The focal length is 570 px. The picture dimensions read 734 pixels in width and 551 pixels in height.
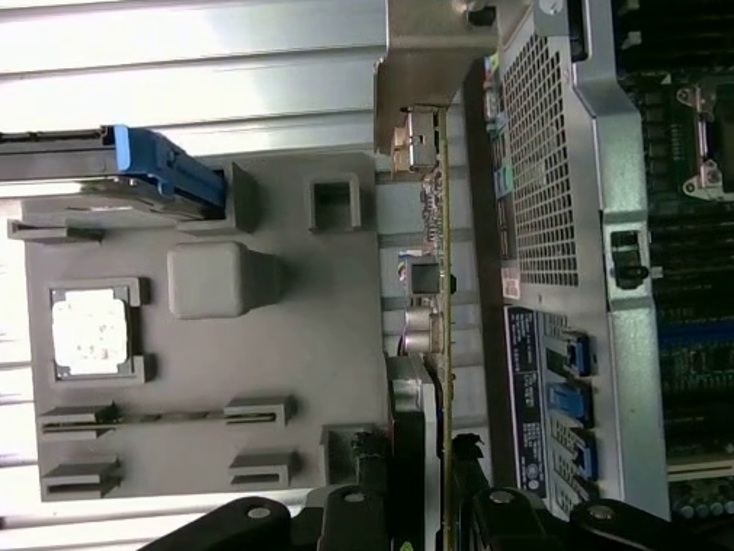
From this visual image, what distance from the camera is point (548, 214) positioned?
24.9 centimetres

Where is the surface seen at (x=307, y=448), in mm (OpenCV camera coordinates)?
(-37, 108, 357)

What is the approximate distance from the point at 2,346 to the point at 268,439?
0.180m

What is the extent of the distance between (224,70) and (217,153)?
0.172 feet

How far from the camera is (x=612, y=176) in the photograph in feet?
0.631

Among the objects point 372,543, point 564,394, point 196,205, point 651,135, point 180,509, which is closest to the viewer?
point 372,543

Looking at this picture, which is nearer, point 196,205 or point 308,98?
point 196,205

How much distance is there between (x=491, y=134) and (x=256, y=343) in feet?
0.630

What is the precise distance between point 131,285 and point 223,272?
158 mm

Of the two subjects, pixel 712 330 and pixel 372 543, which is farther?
pixel 712 330

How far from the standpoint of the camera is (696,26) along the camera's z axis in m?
0.338

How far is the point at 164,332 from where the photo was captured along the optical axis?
35.8cm

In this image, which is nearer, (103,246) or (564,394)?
(564,394)

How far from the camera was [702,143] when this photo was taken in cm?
33.6

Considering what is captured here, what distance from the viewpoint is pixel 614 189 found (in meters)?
0.192

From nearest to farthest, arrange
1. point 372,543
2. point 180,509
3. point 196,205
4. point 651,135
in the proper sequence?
point 372,543, point 196,205, point 651,135, point 180,509

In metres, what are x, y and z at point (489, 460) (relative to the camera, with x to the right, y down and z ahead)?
(0.077, 0.116, 0.355)

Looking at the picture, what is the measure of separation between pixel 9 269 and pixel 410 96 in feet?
1.078

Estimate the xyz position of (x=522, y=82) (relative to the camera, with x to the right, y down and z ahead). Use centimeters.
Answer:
(7.5, -9.3, 27.4)

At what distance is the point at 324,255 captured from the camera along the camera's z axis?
35.9cm

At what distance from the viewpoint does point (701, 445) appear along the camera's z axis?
341 millimetres

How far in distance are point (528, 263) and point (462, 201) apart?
0.086 m

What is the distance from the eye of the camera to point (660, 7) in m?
0.336
